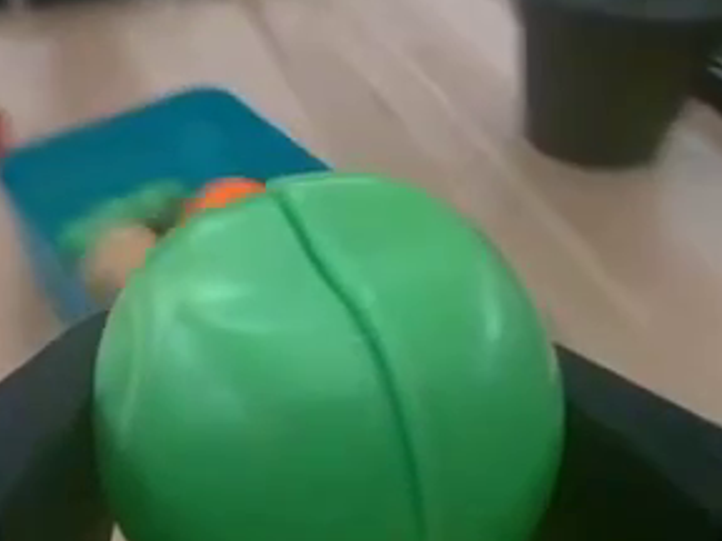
sensor-to-point (x=354, y=404) distance: 0.07 m
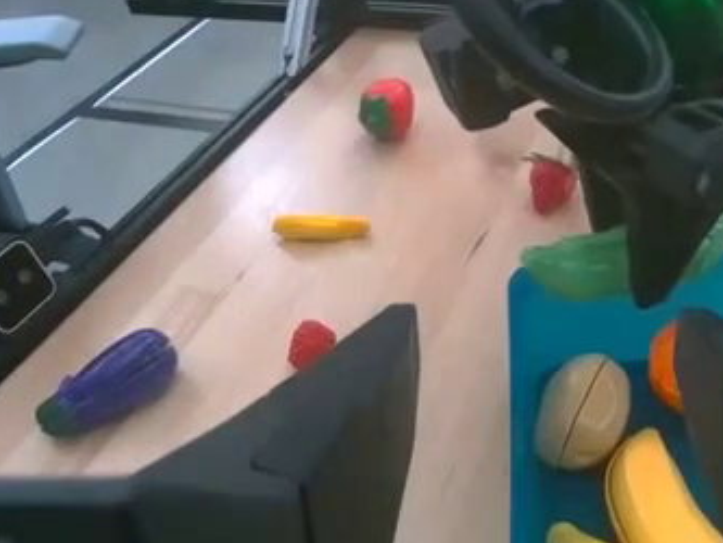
sensor-to-point (x=622, y=518) distance: 0.28 m
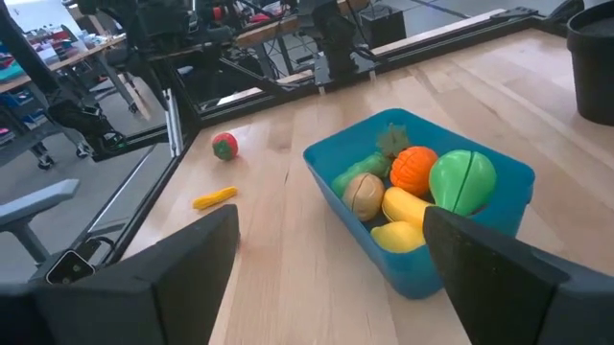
sensor-to-point (x=237, y=264) distance: 0.34 m
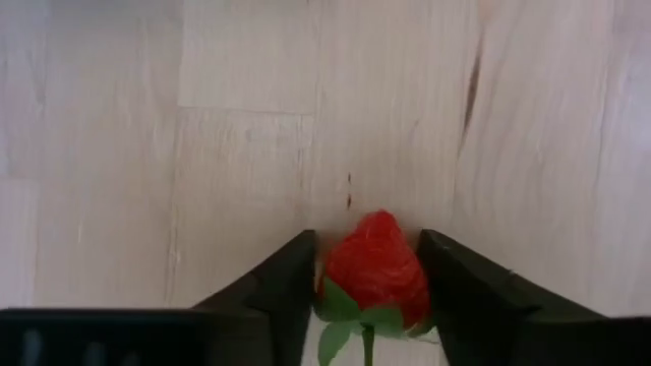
sensor-to-point (x=408, y=201) distance: 0.10 m
